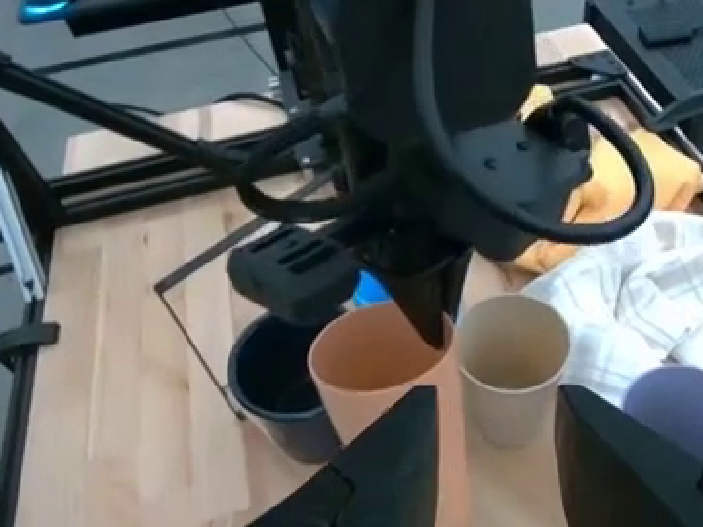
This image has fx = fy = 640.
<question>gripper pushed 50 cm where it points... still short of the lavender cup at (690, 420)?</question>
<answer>no</answer>
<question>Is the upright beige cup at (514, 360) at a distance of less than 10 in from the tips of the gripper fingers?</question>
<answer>no</answer>
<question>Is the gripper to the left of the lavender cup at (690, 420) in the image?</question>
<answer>yes</answer>
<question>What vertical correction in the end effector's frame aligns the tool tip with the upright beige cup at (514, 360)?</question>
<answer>15.5 cm down</answer>
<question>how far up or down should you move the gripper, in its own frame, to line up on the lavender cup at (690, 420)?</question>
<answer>15.5 cm down</answer>
